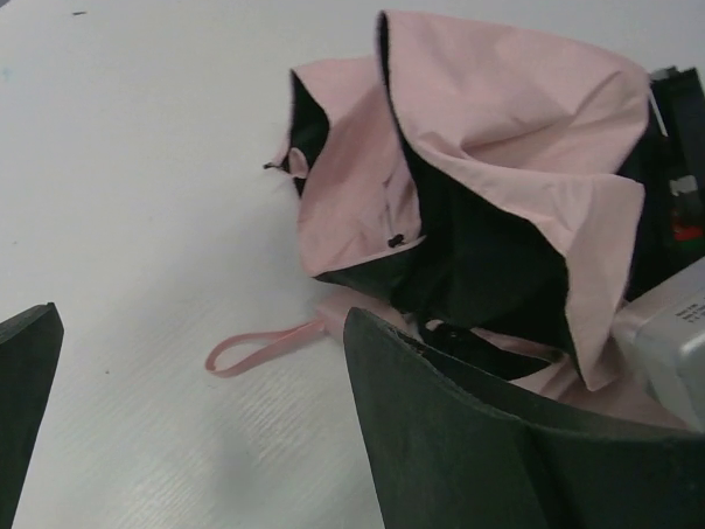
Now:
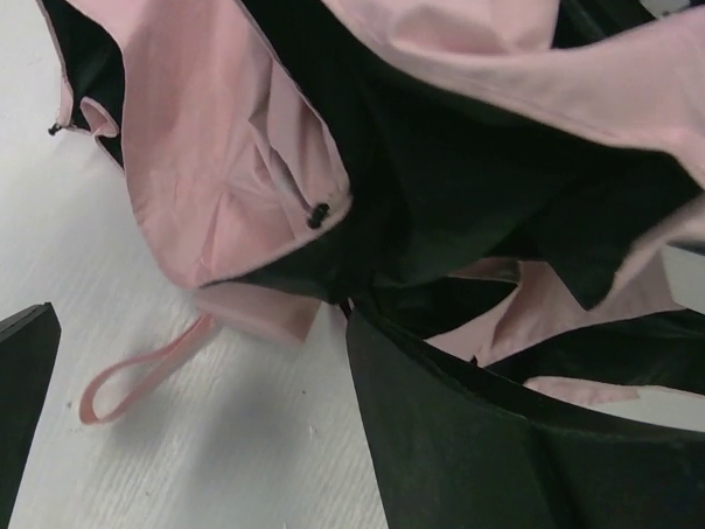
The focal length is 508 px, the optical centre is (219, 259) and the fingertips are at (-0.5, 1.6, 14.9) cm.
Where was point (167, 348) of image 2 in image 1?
[284, 335]
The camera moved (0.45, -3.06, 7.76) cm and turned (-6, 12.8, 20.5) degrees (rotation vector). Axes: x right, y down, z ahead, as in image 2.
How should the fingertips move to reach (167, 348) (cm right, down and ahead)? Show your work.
Match in image 1: (284, 335)
Lens distortion: small
Without the rotation = (284, 335) rotated by (6, -12.8, -20.5) degrees = (185, 275)
Disparity in y = 275 - 348 = -73 px
Pixels from centre = 275 - 259 = 16 px
Depth = (focal length * move down - pixels from centre * move ahead) / disparity = (508 * (-3.06) - 16 * 7.76) / (-73) = (-1554.48 - 124.16) / (-73) = -1678.64 / (-73) = 23.0 cm
Right of the camera = (x - centre x) * depth / focal length = (167 - 219) * 23.0 / 508 = -2.4 cm
Down from the camera = (y - centre y) * depth / focal length = (348 - 259) * 23.0 / 508 = 4.0 cm
From the fingertips = (right, down, depth) - fingertips = (-2.4, 4.0, 23.0) - (-0.5, 1.6, 14.9) = (-1.9, 2.4, 8.1) cm
Is that point where the fingertips would close? no
